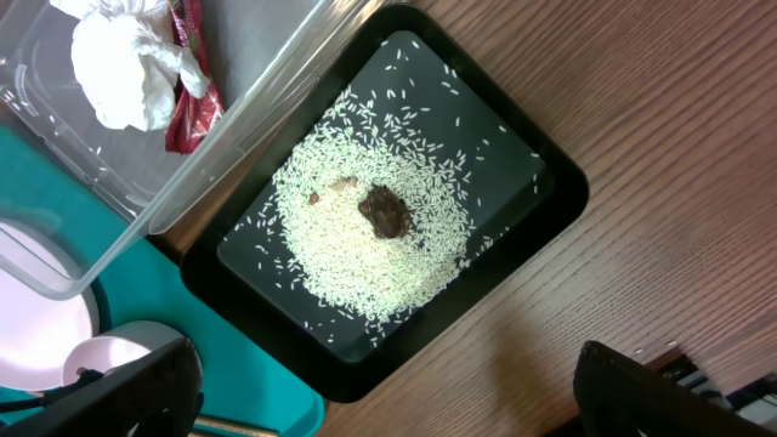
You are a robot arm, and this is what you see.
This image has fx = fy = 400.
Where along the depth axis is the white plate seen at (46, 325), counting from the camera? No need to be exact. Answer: Approximately 15 inches.
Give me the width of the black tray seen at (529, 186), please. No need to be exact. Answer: Approximately 11 inches.
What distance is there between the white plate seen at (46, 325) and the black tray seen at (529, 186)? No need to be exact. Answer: Approximately 19 inches.
